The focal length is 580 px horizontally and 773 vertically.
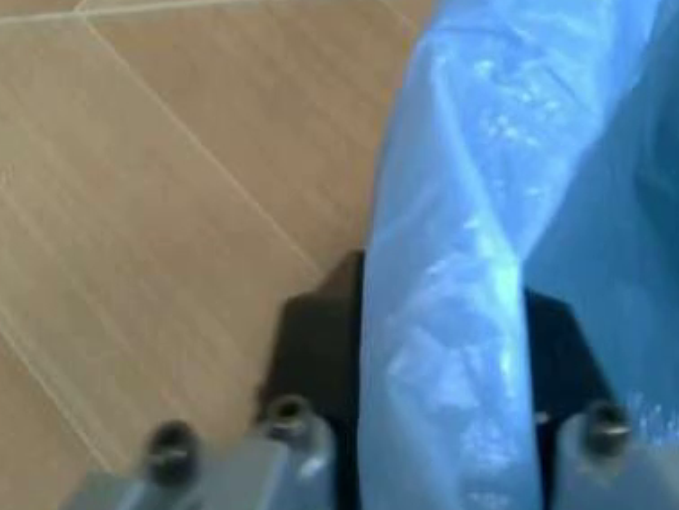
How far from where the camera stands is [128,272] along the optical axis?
34.8 cm

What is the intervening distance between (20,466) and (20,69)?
0.640 feet

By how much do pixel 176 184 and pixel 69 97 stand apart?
3.47 inches

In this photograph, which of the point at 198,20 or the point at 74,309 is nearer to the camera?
the point at 74,309

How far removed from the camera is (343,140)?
1.203 feet

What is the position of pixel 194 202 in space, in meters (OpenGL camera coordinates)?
(-0.088, 0.024, -0.359)

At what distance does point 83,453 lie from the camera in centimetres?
31.9

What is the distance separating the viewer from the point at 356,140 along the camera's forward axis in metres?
0.366

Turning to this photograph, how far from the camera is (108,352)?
0.334 metres

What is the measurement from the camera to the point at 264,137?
0.369 meters

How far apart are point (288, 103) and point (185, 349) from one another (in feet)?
0.437

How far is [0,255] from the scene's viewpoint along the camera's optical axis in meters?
0.353

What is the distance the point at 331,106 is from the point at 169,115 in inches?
4.06

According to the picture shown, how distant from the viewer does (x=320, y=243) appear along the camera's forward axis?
13.69 inches

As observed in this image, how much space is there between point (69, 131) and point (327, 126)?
0.539 ft

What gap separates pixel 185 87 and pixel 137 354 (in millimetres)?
134

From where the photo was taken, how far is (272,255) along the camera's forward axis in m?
0.347

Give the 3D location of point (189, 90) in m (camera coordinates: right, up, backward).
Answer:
(-0.096, 0.079, -0.381)

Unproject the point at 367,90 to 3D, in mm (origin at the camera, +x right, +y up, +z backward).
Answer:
(18, 79, -376)
